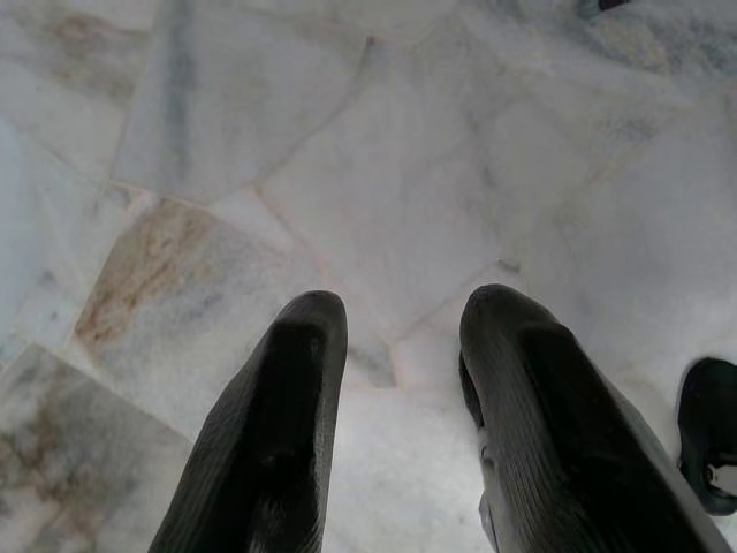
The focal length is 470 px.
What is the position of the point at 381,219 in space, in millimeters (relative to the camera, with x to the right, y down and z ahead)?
(11, -85, 682)

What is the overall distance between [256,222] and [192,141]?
6.61 inches

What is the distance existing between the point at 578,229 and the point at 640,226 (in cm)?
8.2

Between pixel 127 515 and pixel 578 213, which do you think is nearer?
pixel 578 213

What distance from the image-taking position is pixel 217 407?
0.250ft

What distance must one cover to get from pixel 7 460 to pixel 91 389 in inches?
7.42

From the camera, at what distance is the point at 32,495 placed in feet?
2.47

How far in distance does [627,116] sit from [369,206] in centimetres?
38.0

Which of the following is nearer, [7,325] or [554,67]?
[554,67]

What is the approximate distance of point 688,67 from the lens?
25.32 inches

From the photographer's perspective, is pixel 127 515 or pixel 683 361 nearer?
pixel 683 361

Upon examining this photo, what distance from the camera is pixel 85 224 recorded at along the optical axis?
751mm

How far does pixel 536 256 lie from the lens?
65.4 centimetres

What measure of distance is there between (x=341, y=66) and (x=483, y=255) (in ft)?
1.15

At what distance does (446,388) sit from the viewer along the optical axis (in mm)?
663

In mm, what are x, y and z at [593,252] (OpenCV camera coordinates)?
(302, -35, 645)

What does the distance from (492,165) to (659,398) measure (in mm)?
388

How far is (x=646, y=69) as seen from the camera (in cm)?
64.9

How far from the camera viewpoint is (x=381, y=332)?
0.68m

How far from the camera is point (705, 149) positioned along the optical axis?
63.6 cm

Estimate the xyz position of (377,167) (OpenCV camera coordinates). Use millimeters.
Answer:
(4, -162, 686)
